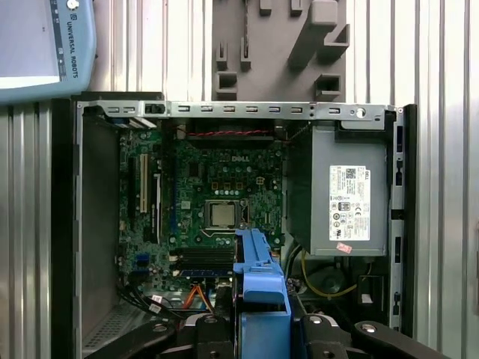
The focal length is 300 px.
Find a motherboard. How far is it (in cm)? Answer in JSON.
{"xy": [187, 194], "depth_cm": 44.3}
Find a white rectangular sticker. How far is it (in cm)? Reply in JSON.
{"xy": [349, 181], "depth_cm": 30.5}
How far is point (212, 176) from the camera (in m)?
0.444
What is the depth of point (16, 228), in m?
0.457
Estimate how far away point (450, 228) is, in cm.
46.4
